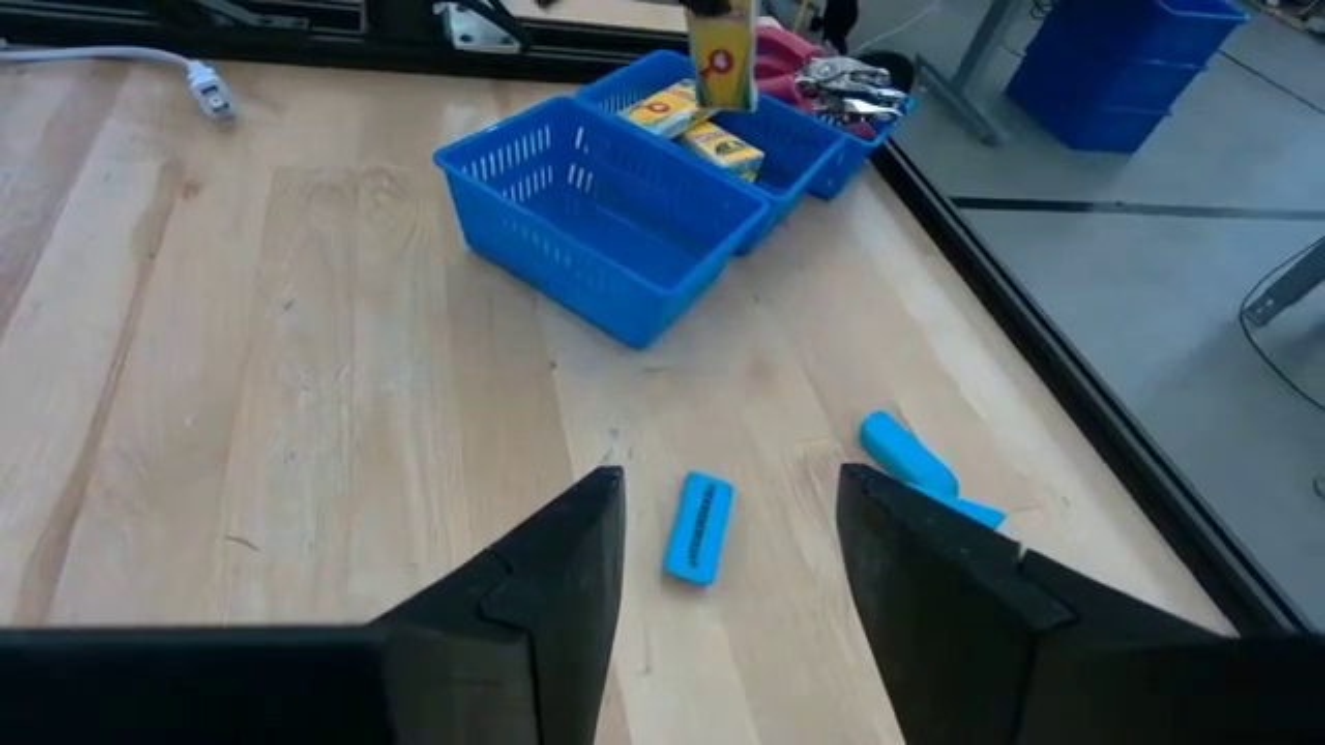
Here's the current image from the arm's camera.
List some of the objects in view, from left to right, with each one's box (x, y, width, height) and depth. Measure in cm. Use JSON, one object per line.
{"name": "blue plastic basket", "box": [435, 97, 333, 251], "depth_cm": 43.4}
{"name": "blue plastic basket", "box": [578, 52, 269, 203], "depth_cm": 47.1}
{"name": "yellow crayon box", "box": [621, 79, 87, 60], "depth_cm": 43.9}
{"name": "blue rectangular eraser", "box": [665, 472, 70, 114], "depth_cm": 28.4}
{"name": "yellow crayon box", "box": [681, 122, 83, 60], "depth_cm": 43.5}
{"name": "pink plastic object", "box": [756, 25, 120, 114], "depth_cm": 49.8}
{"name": "blue plastic basket", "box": [809, 97, 106, 102], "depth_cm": 46.0}
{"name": "blue rectangular eraser", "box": [859, 412, 100, 87], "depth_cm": 34.1}
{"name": "blue plastic basket", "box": [1006, 74, 164, 79], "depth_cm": 277.1}
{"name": "blue plastic object", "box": [1006, 0, 240, 153], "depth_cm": 266.9}
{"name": "blue plastic basket", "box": [1010, 35, 193, 77], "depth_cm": 274.1}

